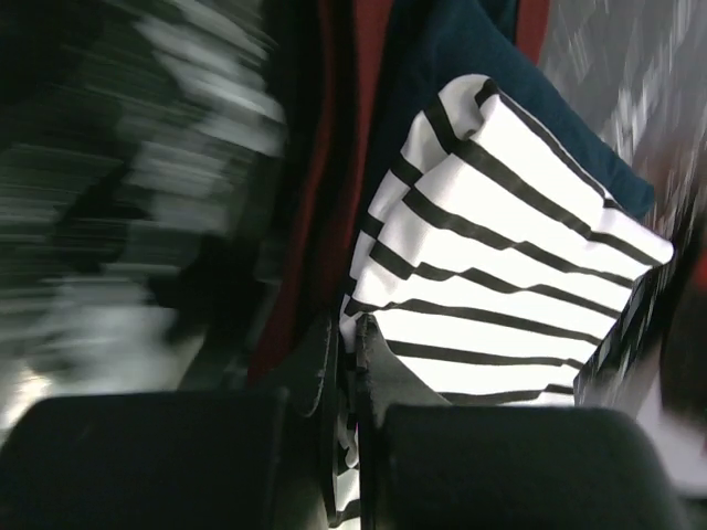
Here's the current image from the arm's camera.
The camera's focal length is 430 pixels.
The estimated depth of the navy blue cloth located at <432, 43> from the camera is 14.6 cm.
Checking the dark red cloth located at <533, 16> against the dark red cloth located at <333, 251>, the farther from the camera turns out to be the dark red cloth located at <533, 16>.
